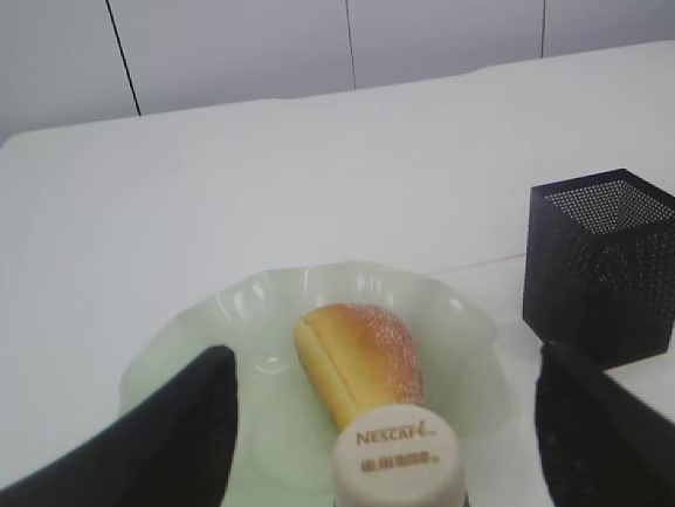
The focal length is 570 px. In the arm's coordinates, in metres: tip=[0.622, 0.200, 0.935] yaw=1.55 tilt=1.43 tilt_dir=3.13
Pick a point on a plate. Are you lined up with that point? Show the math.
Plate: at (279, 492)
Where the gripper would land if lowered straight down: (391, 463)
Offset right in the picture ≈ -0.066 m
Offset up in the picture ≈ 0.118 m (measured in the arm's xy plane; from this camera angle, the point appears below the landing spot)
Picture right, in the arm's axes = (cos(yaw), sin(yaw)) = (cos(1.55), sin(1.55)) = (0.021, 1.000)
Picture up, in the arm's axes = (-sin(yaw), cos(yaw)) = (-1.000, 0.021)
Move = offset right × picture right + offset up × picture up = -0.066 × (0.021, 1.000) + 0.118 × (-1.000, 0.021) = (-0.119, -0.064) m
Goal = tip + move = (0.622, 0.200) + (-0.119, -0.064) = (0.503, 0.136) m
Length of the move = √((-0.119)² + (-0.064)²) = 0.135 m
Lined up (within 0.02 m)? 0.135 ≥ 0.02, so no
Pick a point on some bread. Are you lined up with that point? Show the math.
Bread: at (355, 349)
Where the gripper would land if lowered straight down: (391, 463)
Offset right in the picture ≈ -0.022 m
Offset up in the picture ≈ 0.165 m
Picture right, in the arm's axes = (cos(yaw), sin(yaw)) = (cos(1.55), sin(1.55)) = (0.021, 1.000)
Picture up, in the arm's axes = (-sin(yaw), cos(yaw)) = (-1.000, 0.021)
Move = offset right × picture right + offset up × picture up = -0.022 × (0.021, 1.000) + 0.165 × (-1.000, 0.021) = (-0.165, -0.019) m
Goal = tip + move = (0.622, 0.200) + (-0.165, -0.019) = (0.457, 0.181) m
Length of the move = √((-0.165)² + (-0.019)²) = 0.166 m
Lined up (within 0.02 m)? 0.166 ≥ 0.02, so no
